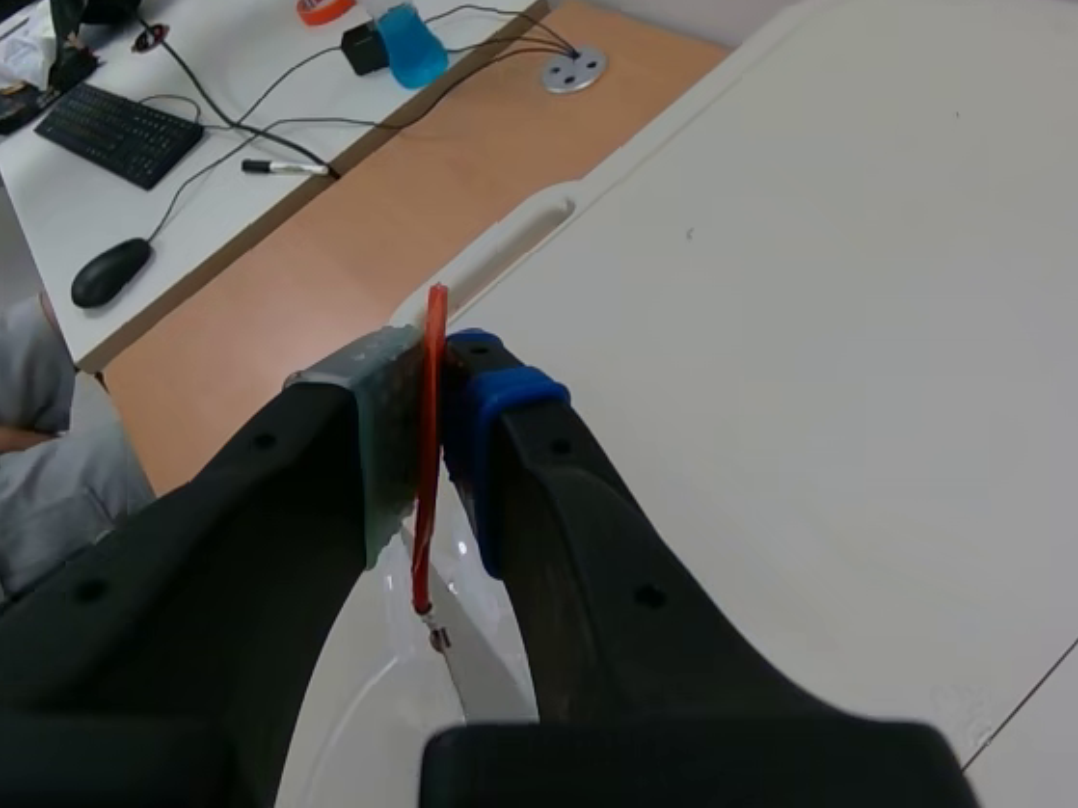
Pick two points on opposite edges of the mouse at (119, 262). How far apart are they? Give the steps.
Physical span ≈ 10.4 cm
Edge pixels: (74, 304), (144, 240)
Apparent span = √((144 − 74)² + (304 − 240)²) = 95 px
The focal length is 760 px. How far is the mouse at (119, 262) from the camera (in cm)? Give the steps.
Distance from the camera = focal length × physical span ÷ apparent span = 760 × 10.4 ÷ 95 = 83.2 cm
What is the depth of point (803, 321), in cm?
30.2
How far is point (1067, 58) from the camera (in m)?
0.328
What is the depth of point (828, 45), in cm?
38.4
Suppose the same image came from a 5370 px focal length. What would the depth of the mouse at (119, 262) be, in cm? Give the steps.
Distance from the camera = focal length × physical span ÷ apparent span = 5370 × 10.4 ÷ 95 = 587.9 cm
